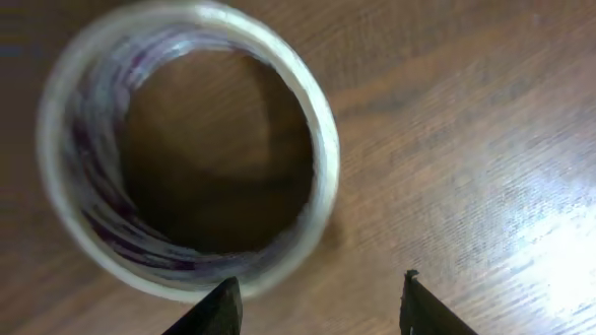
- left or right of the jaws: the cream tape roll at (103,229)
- Left.
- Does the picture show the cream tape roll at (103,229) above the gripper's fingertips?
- Yes.
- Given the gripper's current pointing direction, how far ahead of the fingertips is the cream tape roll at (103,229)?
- ~0.020 metres.
